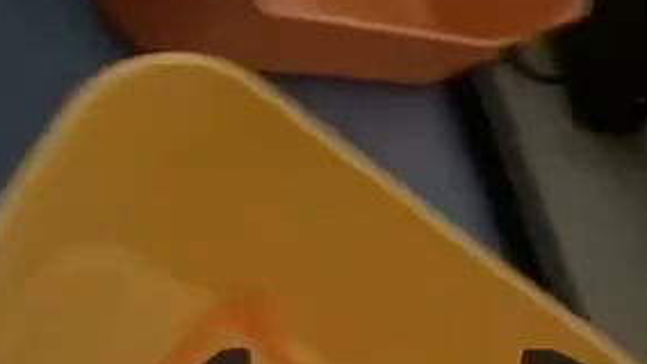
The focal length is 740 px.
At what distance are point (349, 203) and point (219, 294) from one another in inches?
2.25

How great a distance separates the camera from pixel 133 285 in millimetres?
223

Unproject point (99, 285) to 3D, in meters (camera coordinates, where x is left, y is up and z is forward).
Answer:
(0.066, -0.031, 0.217)

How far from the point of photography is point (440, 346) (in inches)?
9.54

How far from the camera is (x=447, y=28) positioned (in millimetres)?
373

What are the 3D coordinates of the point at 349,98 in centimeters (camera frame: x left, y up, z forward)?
(-1.1, 3.5, 32.7)

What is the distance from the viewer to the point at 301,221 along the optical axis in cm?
21.9

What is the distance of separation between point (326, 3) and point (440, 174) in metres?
0.094

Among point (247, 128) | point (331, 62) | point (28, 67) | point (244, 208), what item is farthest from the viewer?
point (331, 62)

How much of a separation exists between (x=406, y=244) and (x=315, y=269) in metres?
0.031

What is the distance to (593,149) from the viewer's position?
2245 millimetres

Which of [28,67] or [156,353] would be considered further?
[28,67]

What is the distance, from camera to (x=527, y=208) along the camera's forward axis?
0.359m

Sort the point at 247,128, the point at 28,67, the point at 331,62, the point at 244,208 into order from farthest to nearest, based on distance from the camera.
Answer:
the point at 331,62, the point at 28,67, the point at 244,208, the point at 247,128

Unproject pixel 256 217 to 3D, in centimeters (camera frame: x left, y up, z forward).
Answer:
(2.0, -1.1, 21.9)

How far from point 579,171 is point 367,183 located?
6.811 ft

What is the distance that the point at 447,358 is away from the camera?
245mm

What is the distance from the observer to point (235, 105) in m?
0.187

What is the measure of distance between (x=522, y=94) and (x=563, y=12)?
188.2 centimetres

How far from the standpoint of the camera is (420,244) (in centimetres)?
21.7

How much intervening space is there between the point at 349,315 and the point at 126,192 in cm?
8.3

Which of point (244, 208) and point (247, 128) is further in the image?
point (244, 208)
